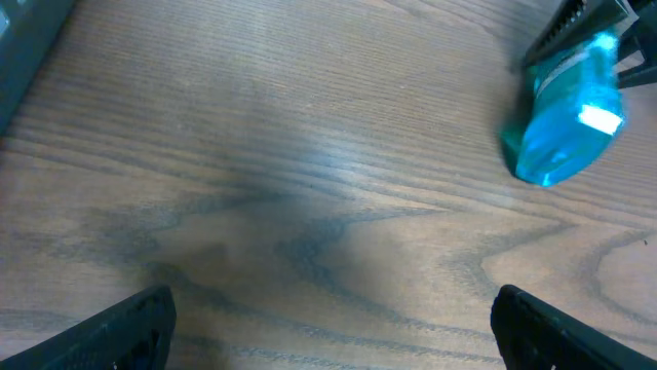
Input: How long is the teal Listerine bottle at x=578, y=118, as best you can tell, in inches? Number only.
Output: 3.8
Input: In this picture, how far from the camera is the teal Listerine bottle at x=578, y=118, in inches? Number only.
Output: 7.9
